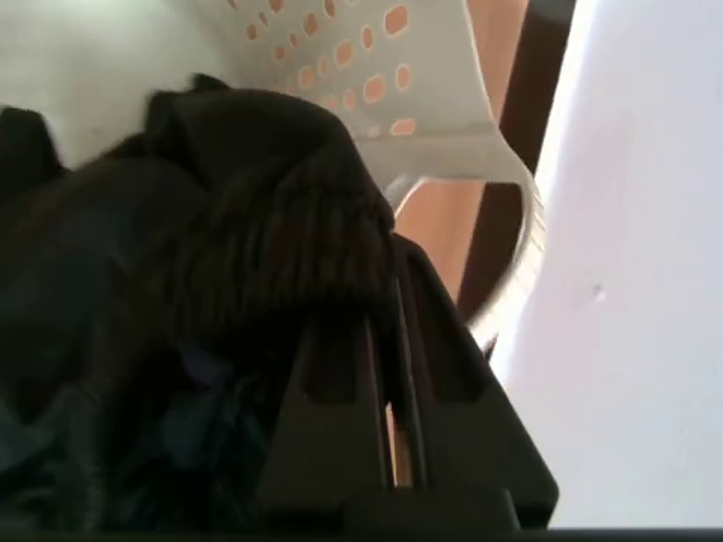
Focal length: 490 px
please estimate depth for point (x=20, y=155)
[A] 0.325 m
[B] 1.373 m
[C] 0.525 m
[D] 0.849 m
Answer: A
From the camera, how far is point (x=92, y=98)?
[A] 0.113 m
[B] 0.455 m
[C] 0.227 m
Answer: B
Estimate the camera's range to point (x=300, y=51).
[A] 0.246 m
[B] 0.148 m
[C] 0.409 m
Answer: C
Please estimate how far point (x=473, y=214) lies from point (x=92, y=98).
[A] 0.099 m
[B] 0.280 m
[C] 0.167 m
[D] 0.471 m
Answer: D
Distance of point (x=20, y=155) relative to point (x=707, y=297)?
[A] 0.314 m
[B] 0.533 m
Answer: B
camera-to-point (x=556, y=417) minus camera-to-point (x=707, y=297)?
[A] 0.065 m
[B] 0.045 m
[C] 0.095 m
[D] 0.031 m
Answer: C
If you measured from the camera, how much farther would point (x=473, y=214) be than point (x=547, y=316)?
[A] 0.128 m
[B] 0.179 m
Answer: A
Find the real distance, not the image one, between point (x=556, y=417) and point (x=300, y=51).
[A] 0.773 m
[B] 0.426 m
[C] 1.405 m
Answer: B
